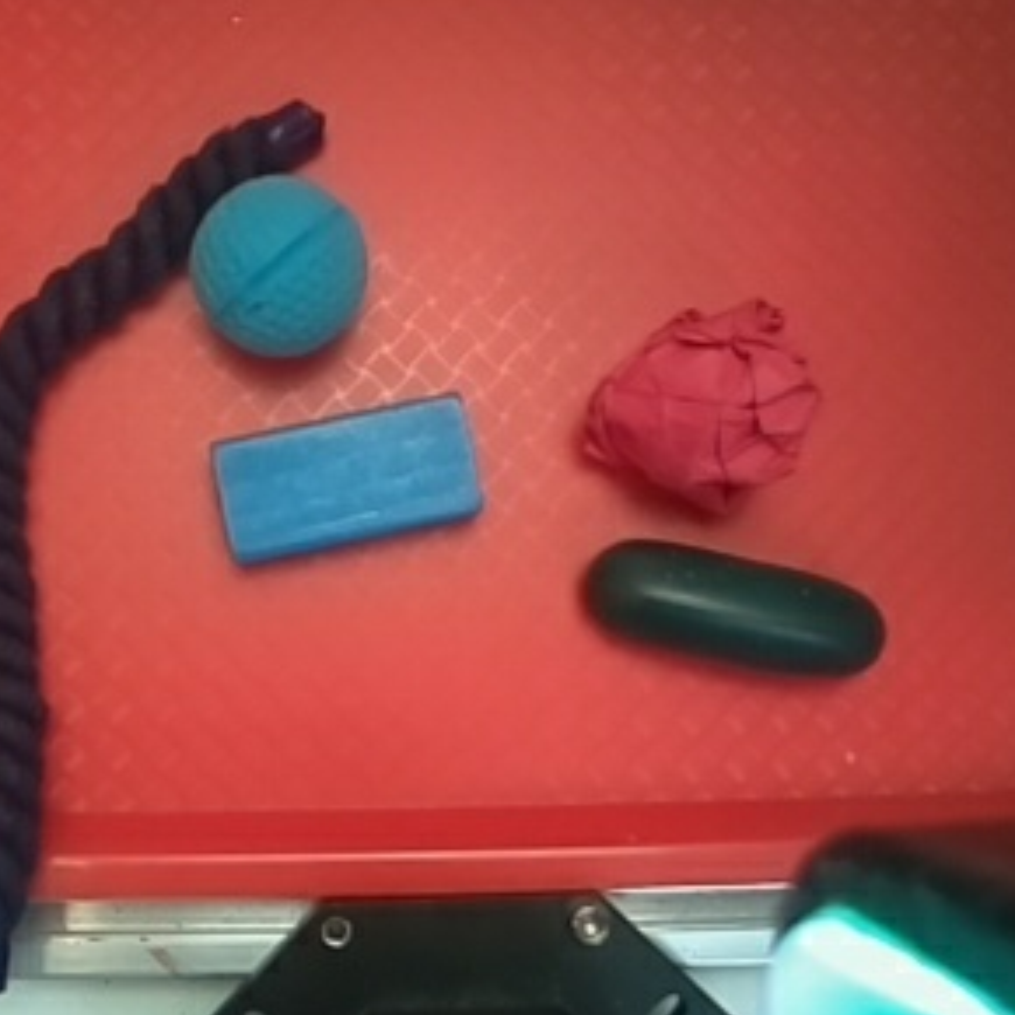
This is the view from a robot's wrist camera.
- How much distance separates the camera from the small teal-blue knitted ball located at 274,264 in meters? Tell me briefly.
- I'd say 0.254 m.
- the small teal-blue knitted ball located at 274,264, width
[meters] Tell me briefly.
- Looks like 0.039 m.
